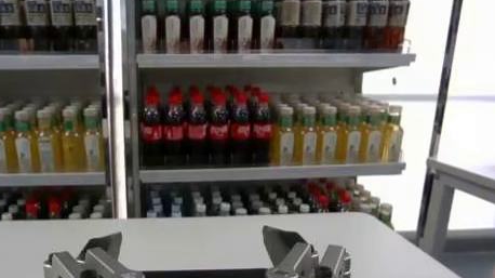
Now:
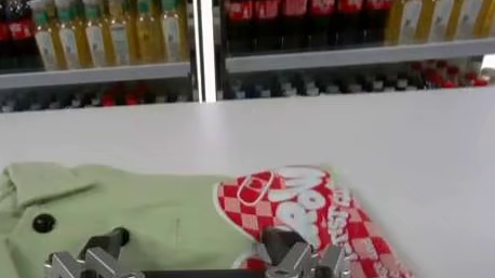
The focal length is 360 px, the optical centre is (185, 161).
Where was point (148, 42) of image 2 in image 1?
[72, 153]
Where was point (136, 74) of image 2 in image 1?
[59, 180]
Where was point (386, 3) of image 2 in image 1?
[267, 134]
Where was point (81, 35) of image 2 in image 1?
[11, 144]
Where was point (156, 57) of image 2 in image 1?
[78, 167]
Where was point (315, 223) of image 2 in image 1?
out of view
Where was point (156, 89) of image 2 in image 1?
[80, 192]
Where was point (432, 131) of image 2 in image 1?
[247, 251]
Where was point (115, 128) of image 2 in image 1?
[7, 241]
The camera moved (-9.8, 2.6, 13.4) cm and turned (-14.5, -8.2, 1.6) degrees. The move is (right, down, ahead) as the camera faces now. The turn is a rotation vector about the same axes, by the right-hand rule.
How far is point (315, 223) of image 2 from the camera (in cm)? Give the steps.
Same point in image 1: out of view, so can't triangulate
Depth ≈ 22.7 cm
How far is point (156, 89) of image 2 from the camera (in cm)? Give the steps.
Same point in image 1: (80, 192)
Lens distortion: small
With the camera's turn undone = (80, 192) rotated by (14.5, 8.2, -1.6) degrees = (133, 103)
Shift in x = 133 − 156 = -23 px
Pixels from centre = 133 − 185 = -52 px
Depth = (focal length × move right − pixels from centre × move ahead) / shift = (360 × (-9.8) − (-52) × 13.4) / (-23) = (-3528 − (-696.8)) / (-23) = -2831.2 / (-23) = 123.1 cm
